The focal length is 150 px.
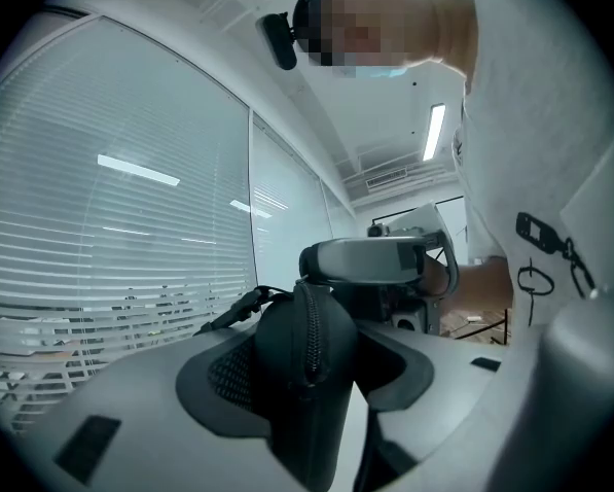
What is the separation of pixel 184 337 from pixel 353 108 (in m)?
2.80

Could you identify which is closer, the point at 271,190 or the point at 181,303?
the point at 181,303

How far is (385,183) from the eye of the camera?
303.2 centimetres

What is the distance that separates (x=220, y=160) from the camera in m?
0.55

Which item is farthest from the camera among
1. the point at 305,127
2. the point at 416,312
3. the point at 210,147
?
the point at 305,127

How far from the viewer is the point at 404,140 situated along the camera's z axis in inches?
93.82

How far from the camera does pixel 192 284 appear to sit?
37.4 cm

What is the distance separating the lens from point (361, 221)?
3.87 m

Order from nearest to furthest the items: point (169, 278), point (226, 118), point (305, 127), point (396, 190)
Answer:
1. point (169, 278)
2. point (226, 118)
3. point (305, 127)
4. point (396, 190)

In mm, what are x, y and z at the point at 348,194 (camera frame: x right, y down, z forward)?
(1018, -1294, 3679)

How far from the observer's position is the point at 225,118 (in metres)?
0.61

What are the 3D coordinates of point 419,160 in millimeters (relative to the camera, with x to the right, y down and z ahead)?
(2496, -1931, 2768)

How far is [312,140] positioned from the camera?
195.8 cm

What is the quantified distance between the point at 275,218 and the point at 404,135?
3.11m

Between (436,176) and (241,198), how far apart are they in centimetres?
392.6

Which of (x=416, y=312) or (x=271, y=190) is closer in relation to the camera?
(x=416, y=312)

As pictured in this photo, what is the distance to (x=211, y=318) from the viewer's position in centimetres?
39.2

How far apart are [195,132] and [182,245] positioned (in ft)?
1.52

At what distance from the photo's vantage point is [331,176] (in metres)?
2.41

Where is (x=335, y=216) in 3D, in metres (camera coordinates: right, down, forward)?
(0.379, -0.388, 2.005)

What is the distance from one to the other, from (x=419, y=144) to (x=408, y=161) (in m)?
0.47

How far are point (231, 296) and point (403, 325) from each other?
504mm

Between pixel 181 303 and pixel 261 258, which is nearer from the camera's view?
pixel 181 303
